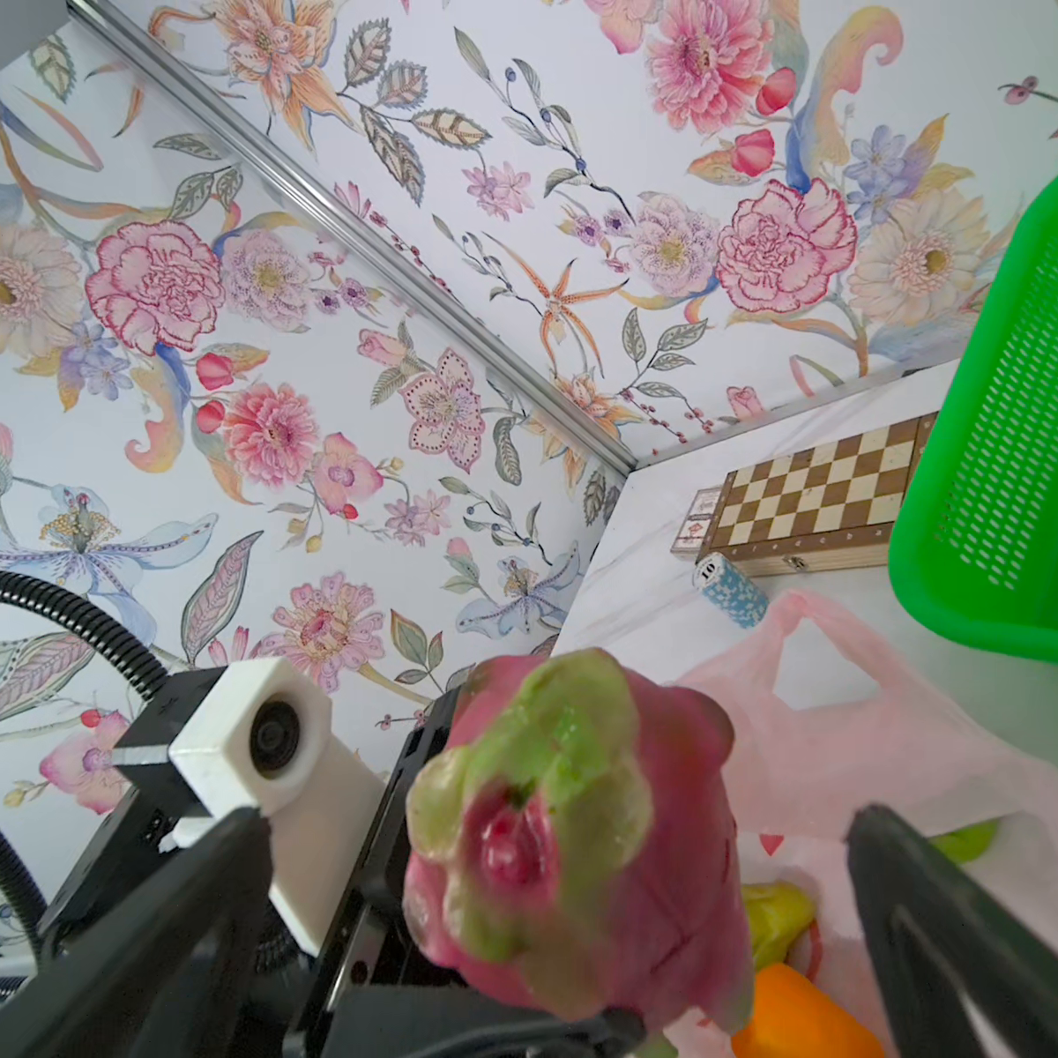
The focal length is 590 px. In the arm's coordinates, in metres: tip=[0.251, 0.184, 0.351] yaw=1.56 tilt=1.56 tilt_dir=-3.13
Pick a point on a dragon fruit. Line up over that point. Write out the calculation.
Dragon fruit: at (579, 843)
Spot straight below the gripper: right of the image
Gap right in the image ≈ -0.013 m
Gap up in the image ≈ 0.015 m
Image right, in the arm's axes = (cos(yaw), sin(yaw)) = (cos(1.56), sin(1.56)) = (0.011, 1.000)
Image up, in the arm's axes = (-sin(yaw), cos(yaw)) = (-1.000, 0.011)
Move = gap right × image right + gap up × image up = -0.013 × (0.011, 1.000) + 0.015 × (-1.000, 0.011) = (-0.015, -0.013) m
Goal = tip + move = (0.251, 0.184) + (-0.015, -0.013) = (0.236, 0.171) m
Distance to move = √((-0.015)² + (-0.013)²) = 0.01985 m
Already lined up (within 0.02 m)? 0.01985 < 0.02, so yes
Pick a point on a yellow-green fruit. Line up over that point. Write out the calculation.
Yellow-green fruit: at (778, 915)
Spot straight below the gripper: right of the image
Gap right in the image ≈ -0.133 m
Gap up in the image ≈ 0.153 m
Image right, in the arm's axes = (cos(yaw), sin(yaw)) = (cos(1.56), sin(1.56)) = (0.011, 1.000)
Image up, in the arm's axes = (-sin(yaw), cos(yaw)) = (-1.000, 0.011)
Move = gap right × image right + gap up × image up = -0.133 × (0.011, 1.000) + 0.153 × (-1.000, 0.011) = (-0.154, -0.131) m
Goal = tip + move = (0.251, 0.184) + (-0.154, -0.131) = (0.097, 0.053) m
Distance to move = √((-0.154)² + (-0.131)²) = 0.202 m
Already lined up (within 0.02 m)? 0.202 ≥ 0.02, so no
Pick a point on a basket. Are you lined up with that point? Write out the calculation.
Basket: at (1011, 459)
Spot straight below the gripper: right of the image
Gap right in the image ≈ 0.149 m (measured parallel to the ground, though from here the point appears left of the landing spot)
Gap up in the image ≈ 0.296 m
Image right, in the arm's axes = (cos(yaw), sin(yaw)) = (cos(1.56), sin(1.56)) = (0.011, 1.000)
Image up, in the arm's axes = (-sin(yaw), cos(yaw)) = (-1.000, 0.011)
Move = gap right × image right + gap up × image up = 0.149 × (0.011, 1.000) + 0.296 × (-1.000, 0.011) = (-0.294, 0.152) m
Goal = tip + move = (0.251, 0.184) + (-0.294, 0.152) = (-0.043, 0.336) m
Distance to move = √((-0.294)² + 0.152²) = 0.331 m
Lined up (within 0.02 m)? 0.331 ≥ 0.02, so no
